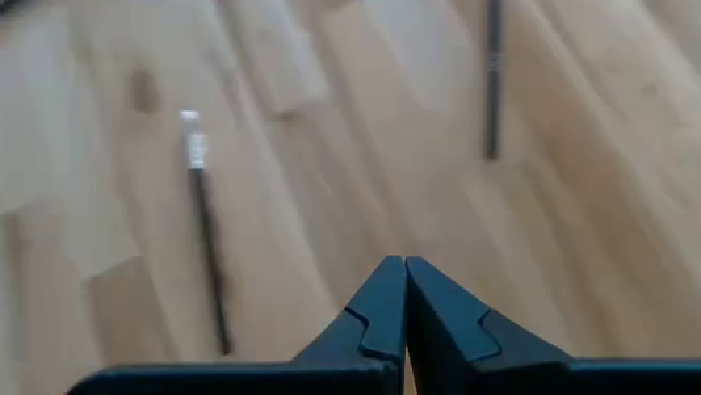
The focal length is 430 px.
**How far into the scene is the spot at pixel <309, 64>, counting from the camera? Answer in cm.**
26.2 centimetres

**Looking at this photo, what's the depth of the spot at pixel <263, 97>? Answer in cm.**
26.2 centimetres

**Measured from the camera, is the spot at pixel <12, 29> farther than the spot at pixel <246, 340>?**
yes

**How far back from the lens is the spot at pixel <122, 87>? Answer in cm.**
28.4 centimetres

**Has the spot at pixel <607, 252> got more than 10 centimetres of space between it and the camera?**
yes

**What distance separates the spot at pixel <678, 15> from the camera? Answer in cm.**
22.6 centimetres

